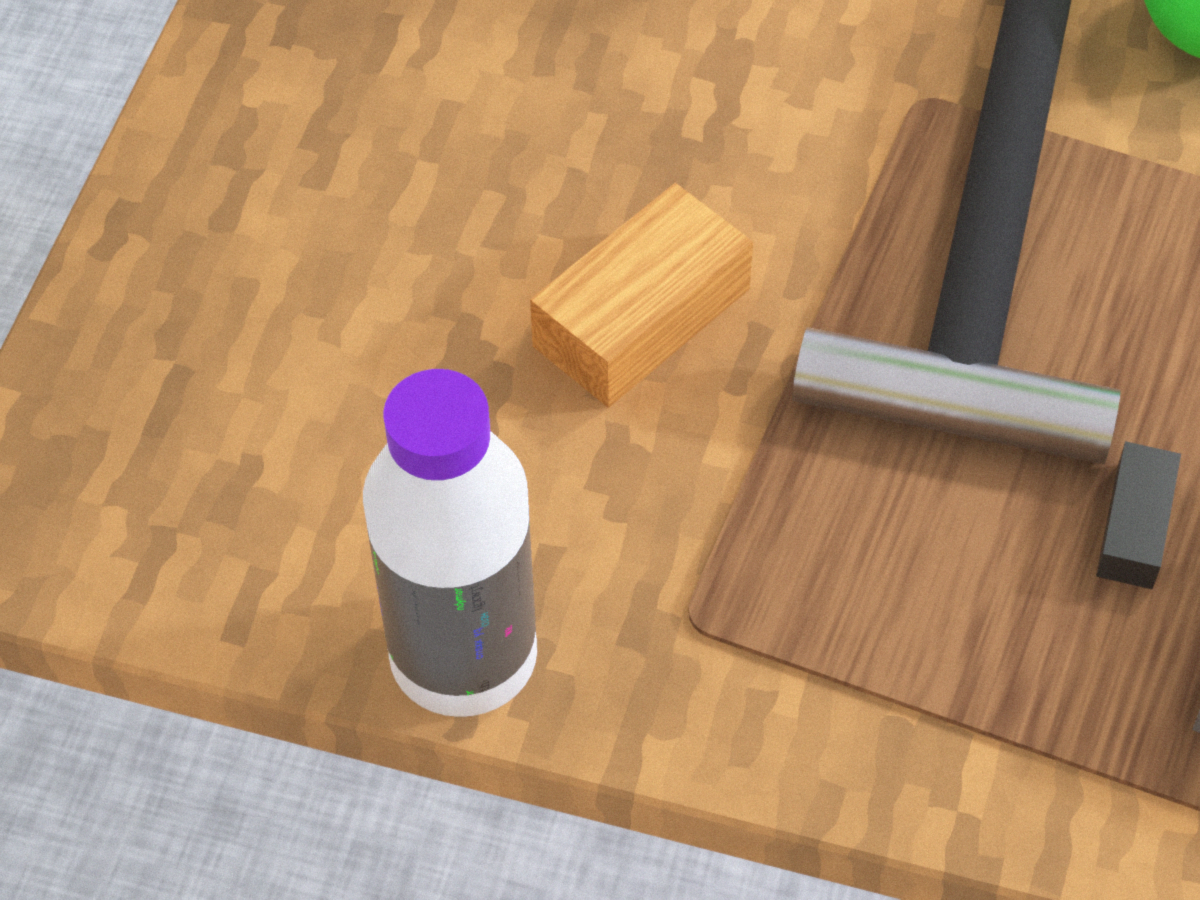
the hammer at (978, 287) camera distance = 86.7 cm.
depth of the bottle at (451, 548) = 72.1 cm.
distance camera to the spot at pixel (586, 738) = 80.3 cm.
